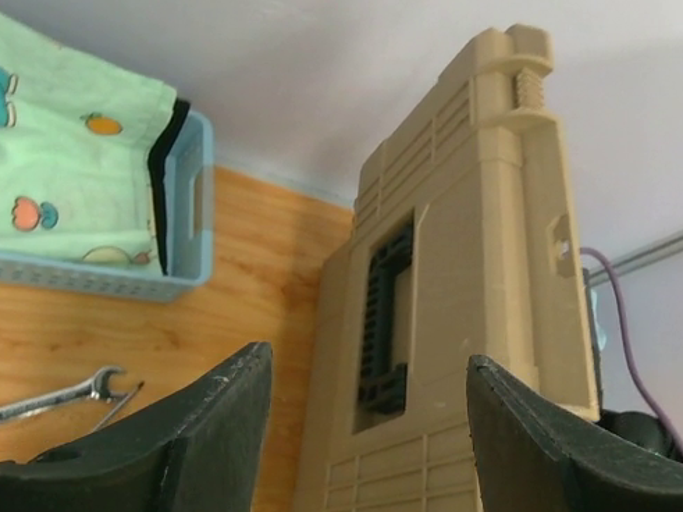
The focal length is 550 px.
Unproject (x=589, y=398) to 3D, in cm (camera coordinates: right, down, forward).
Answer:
(12.5, 7.2, 26.4)

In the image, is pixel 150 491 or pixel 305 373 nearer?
pixel 150 491

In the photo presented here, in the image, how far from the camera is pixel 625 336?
1.04 m

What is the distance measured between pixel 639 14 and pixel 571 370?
1.523ft

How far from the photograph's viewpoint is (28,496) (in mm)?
47

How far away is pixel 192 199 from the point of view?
0.61m

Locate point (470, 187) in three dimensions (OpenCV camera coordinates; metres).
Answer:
(0.086, -0.046, 0.362)

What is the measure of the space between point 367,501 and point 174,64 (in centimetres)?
48.7

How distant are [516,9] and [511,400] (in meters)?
0.55

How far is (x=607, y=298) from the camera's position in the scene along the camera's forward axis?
110.2cm

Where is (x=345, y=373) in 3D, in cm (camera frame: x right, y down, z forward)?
(0.4, 9.7, 44.6)

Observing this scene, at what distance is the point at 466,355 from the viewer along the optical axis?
307 mm

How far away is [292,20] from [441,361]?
0.39m

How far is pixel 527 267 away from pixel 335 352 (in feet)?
1.06

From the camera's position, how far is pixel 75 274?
50.7 centimetres

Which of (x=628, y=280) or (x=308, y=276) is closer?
(x=308, y=276)

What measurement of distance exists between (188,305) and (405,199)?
300 millimetres

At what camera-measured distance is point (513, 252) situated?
325mm

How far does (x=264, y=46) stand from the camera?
58.5cm

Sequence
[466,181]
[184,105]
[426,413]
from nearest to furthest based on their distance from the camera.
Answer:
[426,413], [466,181], [184,105]

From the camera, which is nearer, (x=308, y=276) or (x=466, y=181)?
(x=466, y=181)

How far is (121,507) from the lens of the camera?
0.06 meters

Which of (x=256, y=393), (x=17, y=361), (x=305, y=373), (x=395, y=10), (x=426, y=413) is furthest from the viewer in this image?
(x=305, y=373)
